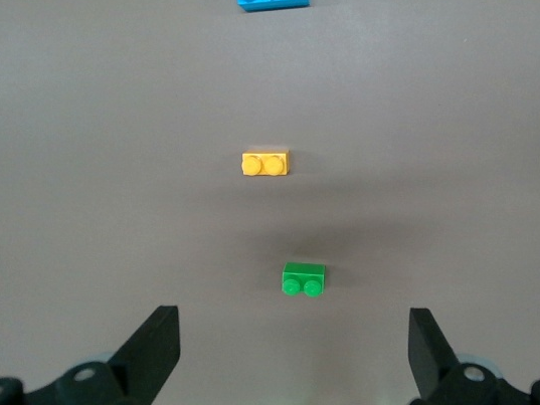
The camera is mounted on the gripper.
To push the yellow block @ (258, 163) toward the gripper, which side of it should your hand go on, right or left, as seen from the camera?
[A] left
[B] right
A
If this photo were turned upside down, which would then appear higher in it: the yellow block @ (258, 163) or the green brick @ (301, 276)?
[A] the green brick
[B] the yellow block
A
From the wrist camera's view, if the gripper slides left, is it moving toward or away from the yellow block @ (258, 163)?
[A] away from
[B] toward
B
